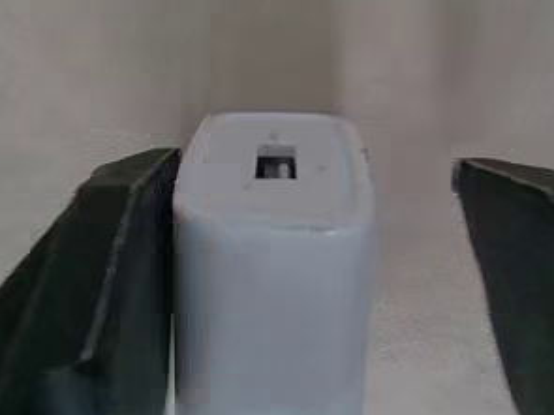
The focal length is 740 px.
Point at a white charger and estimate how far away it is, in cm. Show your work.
Pixel: (273, 188)
Opposite edges: (177, 322), (367, 322)
Apparent size = 367 - 177 = 190 px
Real size: about 2.2 cm
Distance = focal length * real size / apparent size = 740 * 2.2 / 190 = 8.6 cm
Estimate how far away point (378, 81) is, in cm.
11.3
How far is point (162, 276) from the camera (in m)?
0.085
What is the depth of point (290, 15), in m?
0.111
